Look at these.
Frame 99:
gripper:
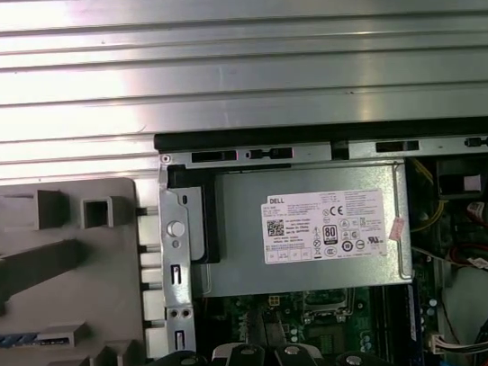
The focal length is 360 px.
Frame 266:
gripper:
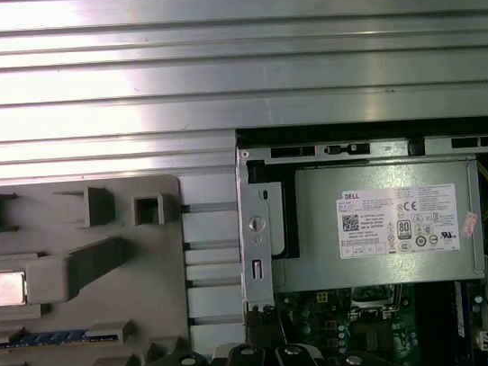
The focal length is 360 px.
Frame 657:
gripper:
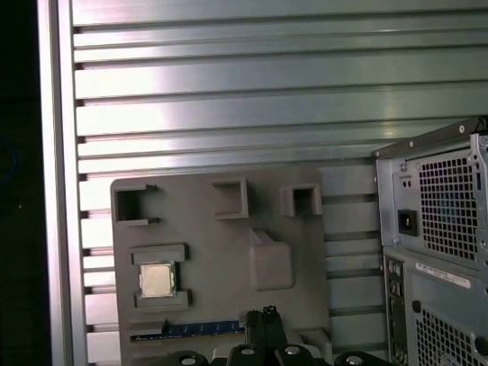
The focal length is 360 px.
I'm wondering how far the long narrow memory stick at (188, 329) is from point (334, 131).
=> 256 mm
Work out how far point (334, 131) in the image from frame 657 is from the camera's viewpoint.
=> 385 mm
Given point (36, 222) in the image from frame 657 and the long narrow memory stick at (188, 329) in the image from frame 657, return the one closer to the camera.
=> the long narrow memory stick at (188, 329) in the image from frame 657
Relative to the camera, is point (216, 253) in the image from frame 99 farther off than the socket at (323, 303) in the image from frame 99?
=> no
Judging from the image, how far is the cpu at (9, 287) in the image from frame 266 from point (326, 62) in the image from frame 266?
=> 405 mm
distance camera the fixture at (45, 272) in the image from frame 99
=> 308 mm
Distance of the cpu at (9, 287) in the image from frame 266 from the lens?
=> 352 mm
